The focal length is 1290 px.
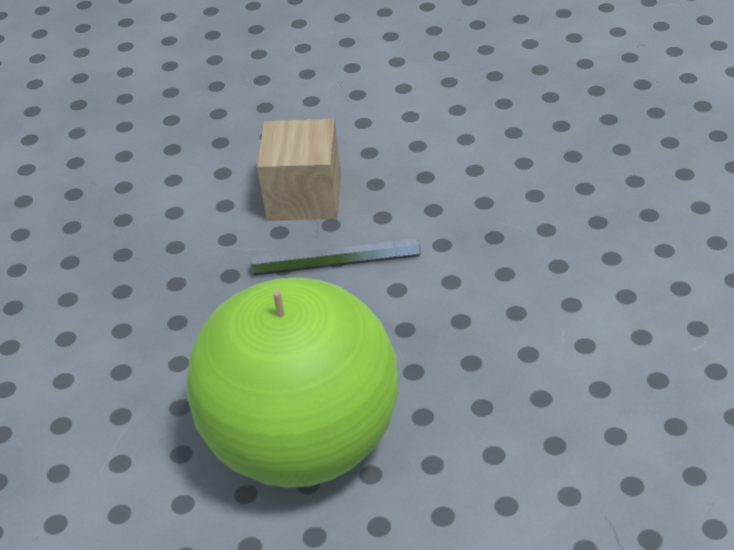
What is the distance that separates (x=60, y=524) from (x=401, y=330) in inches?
5.69

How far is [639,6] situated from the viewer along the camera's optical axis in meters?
0.642

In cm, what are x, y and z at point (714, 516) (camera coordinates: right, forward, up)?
(11.6, 42.7, -8.1)

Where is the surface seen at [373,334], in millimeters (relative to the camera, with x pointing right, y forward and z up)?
(2, 425, -20)

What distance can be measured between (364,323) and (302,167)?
0.122 metres

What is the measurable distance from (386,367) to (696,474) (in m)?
0.115

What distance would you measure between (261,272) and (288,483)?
0.396 ft

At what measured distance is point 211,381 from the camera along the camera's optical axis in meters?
0.416

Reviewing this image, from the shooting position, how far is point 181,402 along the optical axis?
1.582ft

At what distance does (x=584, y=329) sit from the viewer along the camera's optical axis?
1.613ft

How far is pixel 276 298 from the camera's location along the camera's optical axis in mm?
411

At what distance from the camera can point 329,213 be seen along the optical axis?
1.789 ft

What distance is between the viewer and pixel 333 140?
21.33 inches

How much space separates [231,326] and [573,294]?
0.499 ft

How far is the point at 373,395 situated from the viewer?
418 mm

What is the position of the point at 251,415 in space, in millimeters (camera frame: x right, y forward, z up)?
(-36, 408, -44)

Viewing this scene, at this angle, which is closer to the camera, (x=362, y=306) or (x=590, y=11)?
(x=362, y=306)

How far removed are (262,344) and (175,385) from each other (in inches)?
3.48

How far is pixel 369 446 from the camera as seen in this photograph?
0.429m
